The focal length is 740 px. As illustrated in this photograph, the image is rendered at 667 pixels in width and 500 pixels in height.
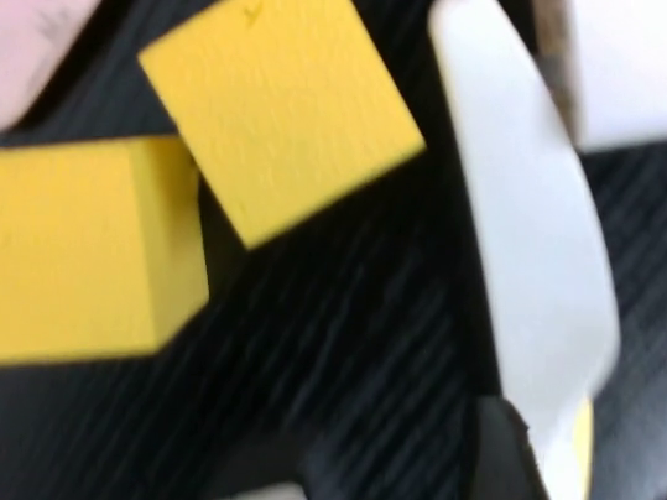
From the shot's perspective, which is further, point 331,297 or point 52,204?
point 331,297

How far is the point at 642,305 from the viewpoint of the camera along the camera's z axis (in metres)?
0.153

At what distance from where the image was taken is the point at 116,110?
154mm

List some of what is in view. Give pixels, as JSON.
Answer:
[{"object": "white knife", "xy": [532, 269]}]

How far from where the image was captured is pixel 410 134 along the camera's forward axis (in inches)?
4.25

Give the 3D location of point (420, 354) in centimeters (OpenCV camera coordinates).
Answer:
(1.8, 2.2, 15.8)

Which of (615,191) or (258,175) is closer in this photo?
(258,175)

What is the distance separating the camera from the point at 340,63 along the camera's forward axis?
10.8cm

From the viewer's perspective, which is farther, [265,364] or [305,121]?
[265,364]

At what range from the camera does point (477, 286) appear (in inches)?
6.07

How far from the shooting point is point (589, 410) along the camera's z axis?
0.509 feet

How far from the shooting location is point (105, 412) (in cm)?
16.6

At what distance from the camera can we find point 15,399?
0.548 feet

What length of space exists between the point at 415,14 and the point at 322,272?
55mm

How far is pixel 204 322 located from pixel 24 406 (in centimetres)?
4.6

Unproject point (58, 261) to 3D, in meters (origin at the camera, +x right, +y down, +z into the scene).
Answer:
(-0.042, 0.002, 0.115)

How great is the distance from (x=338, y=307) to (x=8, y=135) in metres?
0.077

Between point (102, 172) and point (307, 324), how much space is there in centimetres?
6.1
